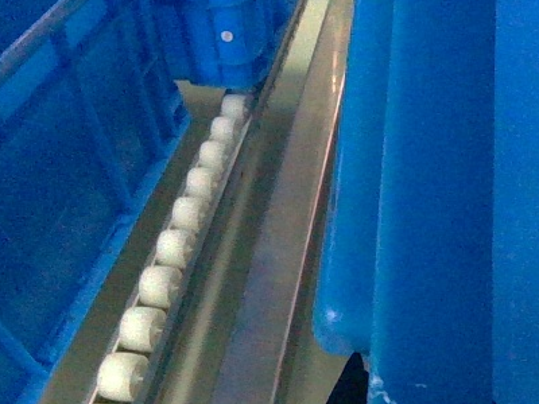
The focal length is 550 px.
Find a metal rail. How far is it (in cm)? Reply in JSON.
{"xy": [298, 252], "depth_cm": 35.3}
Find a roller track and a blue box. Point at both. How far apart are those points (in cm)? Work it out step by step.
Roller track: at (162, 284), depth ≈ 38.2 cm
Blue box: at (28, 156), depth ≈ 29.9 cm
Difference in the image plane ≈ 8.8 cm
Depth difference = 38.2 − 29.9 = 8.3 cm
Distance = √(difference in the image plane² + depth difference²) = √(8.8² + 8.3²) = 12.1 cm
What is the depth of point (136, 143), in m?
0.429
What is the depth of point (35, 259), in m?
0.322
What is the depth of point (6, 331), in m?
0.302
